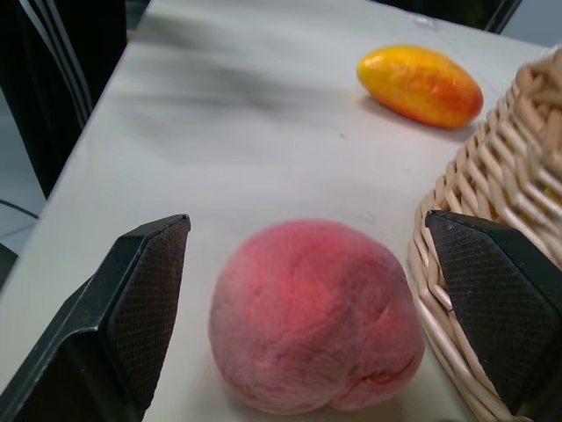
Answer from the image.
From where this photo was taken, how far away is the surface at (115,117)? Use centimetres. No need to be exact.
Roughly 21 centimetres.
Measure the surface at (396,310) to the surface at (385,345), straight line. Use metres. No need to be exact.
About 0.01 metres, straight-line.
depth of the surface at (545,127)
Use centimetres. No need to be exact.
That's 11 centimetres.
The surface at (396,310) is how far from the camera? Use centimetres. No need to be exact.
Its depth is about 10 centimetres.
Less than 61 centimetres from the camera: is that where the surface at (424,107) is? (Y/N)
Y.
